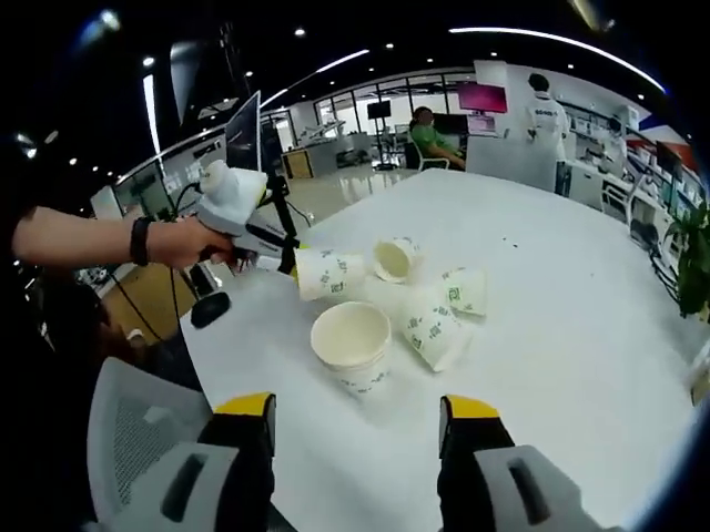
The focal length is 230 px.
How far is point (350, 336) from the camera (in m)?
0.22
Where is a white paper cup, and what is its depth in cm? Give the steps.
Position in the image: (429, 326)
Edges: (412, 345), (451, 311)
Apparent size = √((451 - 412)² + (345 - 311)²) = 52 px
Real size ≈ 5.8 cm
Distance from the camera = focal length × real size / apparent size = 230 × 5.8 / 52 = 25.7 cm
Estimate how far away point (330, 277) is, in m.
0.28
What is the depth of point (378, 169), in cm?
403.2
